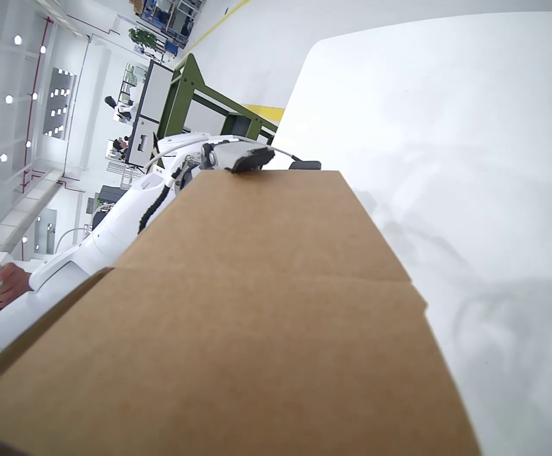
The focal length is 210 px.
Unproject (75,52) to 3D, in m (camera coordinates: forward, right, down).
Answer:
(4.440, -4.526, -4.103)

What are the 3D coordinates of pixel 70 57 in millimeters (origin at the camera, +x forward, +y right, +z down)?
(4452, -4650, -3988)

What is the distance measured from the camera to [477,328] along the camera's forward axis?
17.8 cm

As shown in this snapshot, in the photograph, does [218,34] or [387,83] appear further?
[218,34]

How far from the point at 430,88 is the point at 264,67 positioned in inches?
88.15

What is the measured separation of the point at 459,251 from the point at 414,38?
286mm

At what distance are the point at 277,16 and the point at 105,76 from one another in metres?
5.120

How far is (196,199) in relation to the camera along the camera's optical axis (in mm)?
101

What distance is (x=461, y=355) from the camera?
18.4cm

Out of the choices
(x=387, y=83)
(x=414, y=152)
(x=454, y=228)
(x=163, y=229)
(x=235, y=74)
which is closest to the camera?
(x=163, y=229)

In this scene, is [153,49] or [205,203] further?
[153,49]

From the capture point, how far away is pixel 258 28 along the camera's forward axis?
2227mm

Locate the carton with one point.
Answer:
(258,324)

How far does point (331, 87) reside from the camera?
36.9 centimetres

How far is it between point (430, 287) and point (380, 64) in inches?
12.66

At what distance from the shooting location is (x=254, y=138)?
36.38 inches

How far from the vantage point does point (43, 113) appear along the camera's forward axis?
462.9cm

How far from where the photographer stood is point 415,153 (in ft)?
0.799
